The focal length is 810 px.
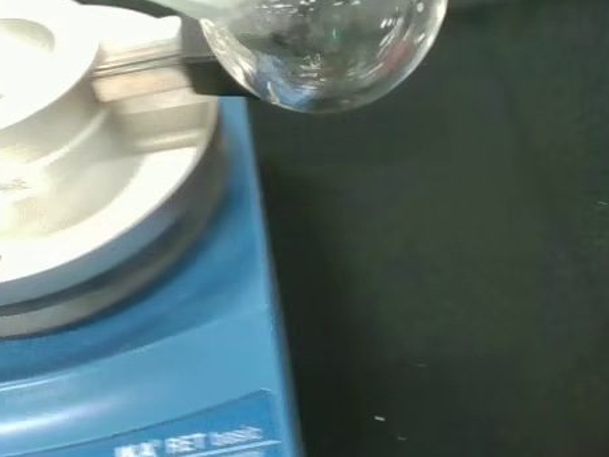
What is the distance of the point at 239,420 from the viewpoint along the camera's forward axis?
23.5 cm

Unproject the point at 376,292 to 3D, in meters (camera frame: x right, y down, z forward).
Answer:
(0.030, 0.027, 0.336)

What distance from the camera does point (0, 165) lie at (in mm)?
252

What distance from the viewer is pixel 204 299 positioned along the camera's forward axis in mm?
264

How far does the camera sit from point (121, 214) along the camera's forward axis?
251 millimetres

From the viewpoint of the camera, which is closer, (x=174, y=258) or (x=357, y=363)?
(x=174, y=258)

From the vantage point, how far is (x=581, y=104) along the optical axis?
39.6 centimetres

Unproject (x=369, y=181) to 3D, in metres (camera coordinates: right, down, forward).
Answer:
(0.030, -0.022, 0.379)

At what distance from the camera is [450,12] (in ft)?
1.499

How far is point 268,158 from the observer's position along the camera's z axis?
39.6cm

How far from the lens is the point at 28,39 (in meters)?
0.276

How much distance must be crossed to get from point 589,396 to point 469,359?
4.4 cm

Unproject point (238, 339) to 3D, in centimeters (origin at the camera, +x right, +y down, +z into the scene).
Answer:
(-2.1, 3.4, 25.1)

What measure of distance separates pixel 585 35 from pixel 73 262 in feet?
1.005

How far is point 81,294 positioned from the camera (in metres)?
0.257

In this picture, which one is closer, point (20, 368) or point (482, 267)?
point (20, 368)

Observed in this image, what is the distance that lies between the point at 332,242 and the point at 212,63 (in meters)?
0.124

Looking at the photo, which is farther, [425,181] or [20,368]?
[425,181]

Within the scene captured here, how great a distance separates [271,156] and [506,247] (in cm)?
12.2

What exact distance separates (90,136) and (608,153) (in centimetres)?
23.4

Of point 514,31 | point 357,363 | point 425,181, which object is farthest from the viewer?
point 514,31

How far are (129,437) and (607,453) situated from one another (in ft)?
0.530

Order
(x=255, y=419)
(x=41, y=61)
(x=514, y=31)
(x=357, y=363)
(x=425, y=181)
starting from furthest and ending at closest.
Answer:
(x=514, y=31)
(x=425, y=181)
(x=357, y=363)
(x=41, y=61)
(x=255, y=419)
